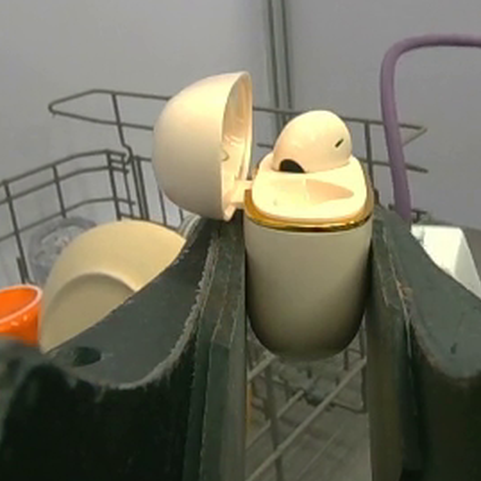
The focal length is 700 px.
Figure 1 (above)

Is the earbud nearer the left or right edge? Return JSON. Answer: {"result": "right"}
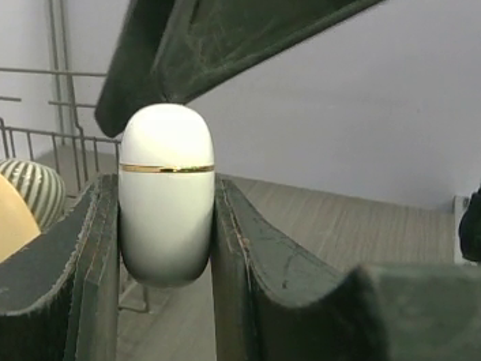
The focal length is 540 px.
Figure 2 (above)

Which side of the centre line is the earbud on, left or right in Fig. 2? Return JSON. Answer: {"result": "left"}
